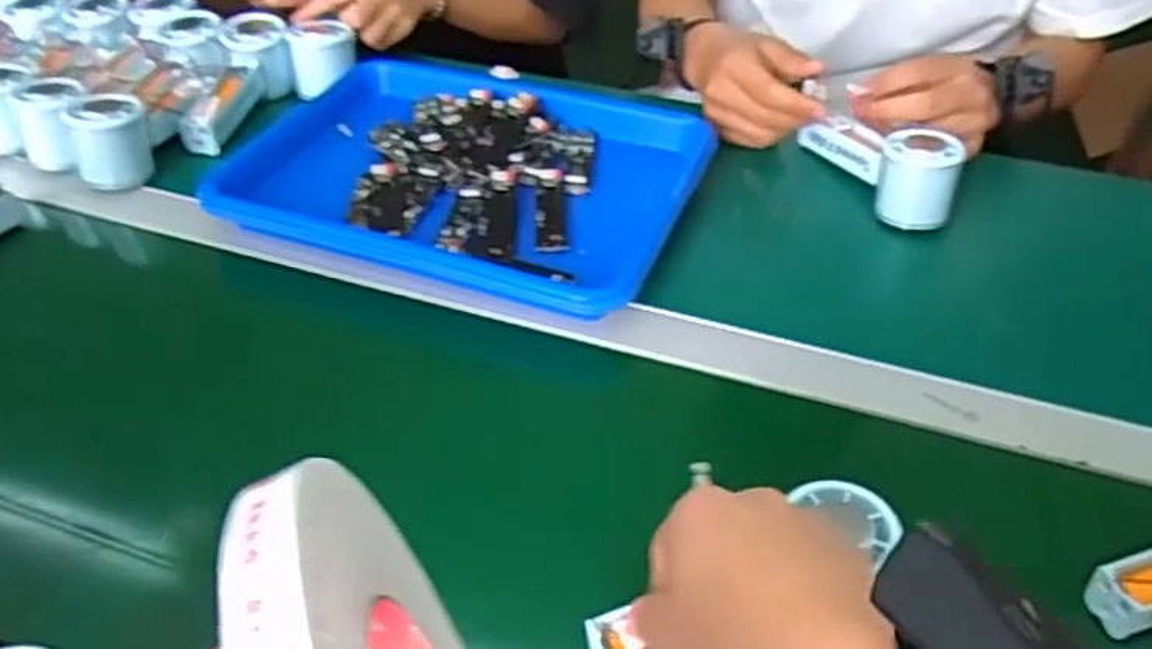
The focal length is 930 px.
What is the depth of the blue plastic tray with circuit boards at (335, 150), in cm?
73.5
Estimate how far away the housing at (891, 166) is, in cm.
72.3
